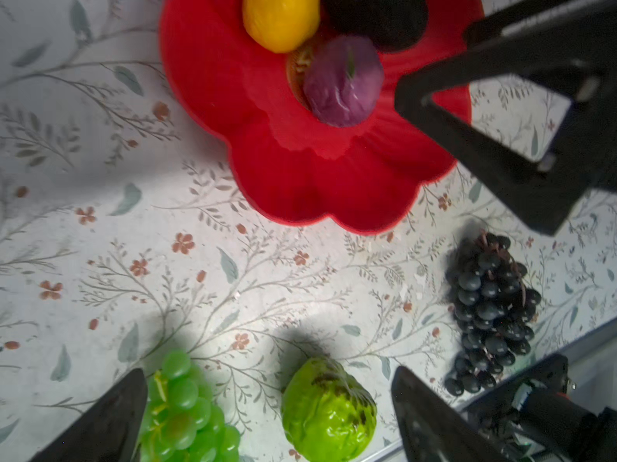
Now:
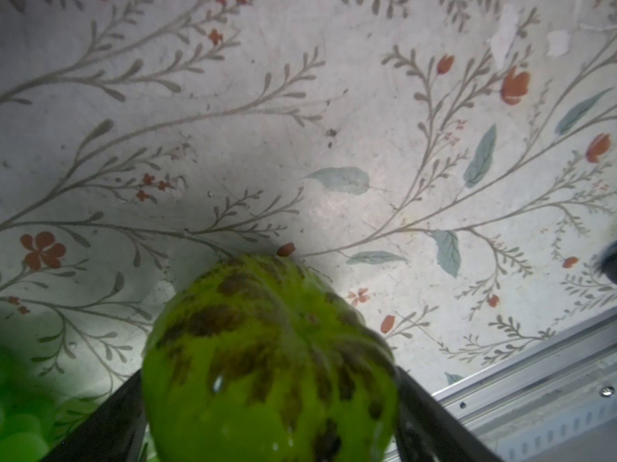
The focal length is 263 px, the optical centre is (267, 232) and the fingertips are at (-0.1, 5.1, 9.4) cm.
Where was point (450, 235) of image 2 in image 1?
[386, 359]
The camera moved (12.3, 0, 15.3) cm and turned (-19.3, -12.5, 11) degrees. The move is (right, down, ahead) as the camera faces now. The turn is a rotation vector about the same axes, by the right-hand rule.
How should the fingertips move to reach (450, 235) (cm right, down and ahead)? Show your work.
In image 1: (386, 359)
Lens distortion: small, but non-square pixels can throw off triangulation
Depth by eye: about 12.2 cm
Right of the camera = (x - centre x) * depth / focal length = (450 - 267) * 12.2 / 263 = 8.5 cm
Down from the camera = (y - centre y) * depth / focal length = (235 - 232) * 12.2 / 263 = 0.1 cm
Offset = (right, down, depth) - fingertips = (8.5, 0.1, 12.2) - (-0.1, 5.1, 9.4) = (8.6, -5.0, 2.8) cm
Would closing now pinch that exact spot? no
